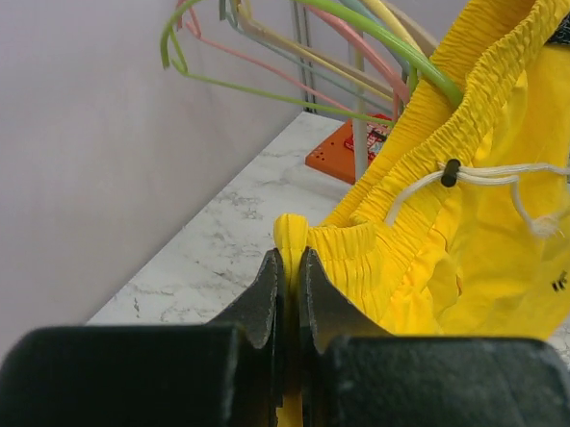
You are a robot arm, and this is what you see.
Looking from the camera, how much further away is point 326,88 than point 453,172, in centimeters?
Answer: 77.7 cm
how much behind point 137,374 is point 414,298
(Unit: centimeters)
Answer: 17.3 cm
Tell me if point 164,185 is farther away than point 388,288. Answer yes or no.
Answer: Yes
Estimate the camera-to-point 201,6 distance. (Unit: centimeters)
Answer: 66.8 cm
